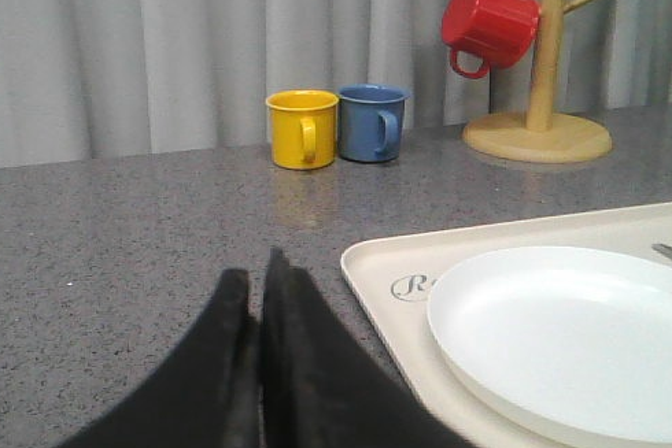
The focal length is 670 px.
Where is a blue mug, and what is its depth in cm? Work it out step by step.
Location: (372, 107)
Opposite edges: (339, 123), (402, 123)
Apparent size = 402 - 339 = 63 px
True size ~ 6.6 cm
Depth = focal length * true size / apparent size = 670 * 6.6 / 63 = 70.2 cm
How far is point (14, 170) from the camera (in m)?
0.727
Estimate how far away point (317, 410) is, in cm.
7.4
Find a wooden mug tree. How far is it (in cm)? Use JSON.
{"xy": [539, 134], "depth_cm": 73.1}
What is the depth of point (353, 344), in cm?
9.2
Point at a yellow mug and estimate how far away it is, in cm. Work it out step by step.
Location: (302, 114)
Opposite edges: (272, 130), (335, 130)
Apparent size = 335 - 272 = 63 px
True size ~ 6.5 cm
Depth = focal length * true size / apparent size = 670 * 6.5 / 63 = 69.1 cm
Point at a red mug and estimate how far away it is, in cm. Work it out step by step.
Location: (488, 22)
Opposite edges: (441, 21), (529, 46)
Apparent size = sqrt((529 - 441)**2 + (46 - 21)**2) = 91 px
True size ~ 9.2 cm
Depth = focal length * true size / apparent size = 670 * 9.2 / 91 = 67.7 cm
